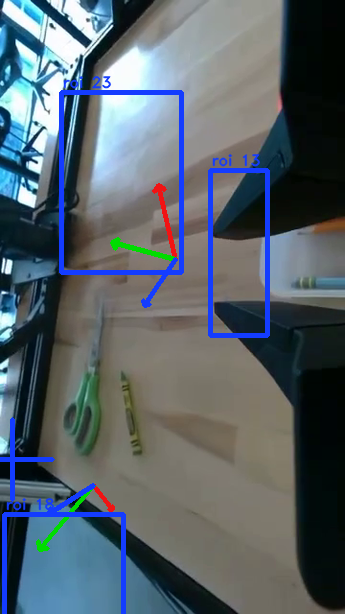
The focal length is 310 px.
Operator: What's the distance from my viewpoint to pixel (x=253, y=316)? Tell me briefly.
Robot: Maybe 7.4 centimetres.
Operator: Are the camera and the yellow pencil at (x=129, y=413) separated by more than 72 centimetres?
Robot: No.
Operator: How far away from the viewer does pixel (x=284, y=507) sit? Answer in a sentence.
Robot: It's about 21.8 centimetres away.
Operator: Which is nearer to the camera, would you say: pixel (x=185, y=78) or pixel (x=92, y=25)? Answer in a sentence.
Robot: That would be pixel (x=185, y=78).
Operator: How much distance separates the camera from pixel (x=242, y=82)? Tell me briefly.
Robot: Roughly 31.8 centimetres.
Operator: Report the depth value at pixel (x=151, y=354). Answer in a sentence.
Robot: I'd estimate 34.1 centimetres.
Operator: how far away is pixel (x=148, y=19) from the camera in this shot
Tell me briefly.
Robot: 48.0 centimetres.
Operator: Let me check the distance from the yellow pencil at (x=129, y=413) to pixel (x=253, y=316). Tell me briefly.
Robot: 30.2 centimetres
